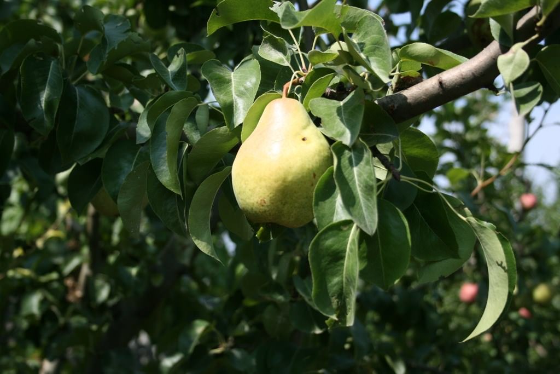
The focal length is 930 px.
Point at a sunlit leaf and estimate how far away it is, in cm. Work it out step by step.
Location: (336, 271)
Opposite edges: (334, 223), (339, 323)
Span in the image = √((339 - 334)² + (323 - 223)²) = 100 px
Actual span ≈ 7.1 cm
Depth = focal length × actual span / span in the image = 930 × 7.1 / 100 = 66.0 cm
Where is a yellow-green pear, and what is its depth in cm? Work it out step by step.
Location: (280, 166)
Opposite edges: (269, 222), (294, 99)
Span in the image = √((294 - 269)² + (222 - 99)²) = 126 px
Actual span ≈ 9.1 cm
Depth = focal length × actual span / span in the image = 930 × 9.1 / 126 = 67.2 cm
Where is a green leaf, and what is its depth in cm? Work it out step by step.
Location: (495, 273)
Opposite edges: (492, 225), (493, 323)
Span in the image = √((493 - 492)² + (323 - 225)²) = 98 px
Actual span ≈ 7.4 cm
Depth = focal length × actual span / span in the image = 930 × 7.4 / 98 = 70.2 cm
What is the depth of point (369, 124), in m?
0.701
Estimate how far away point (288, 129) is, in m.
0.676
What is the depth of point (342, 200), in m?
0.633
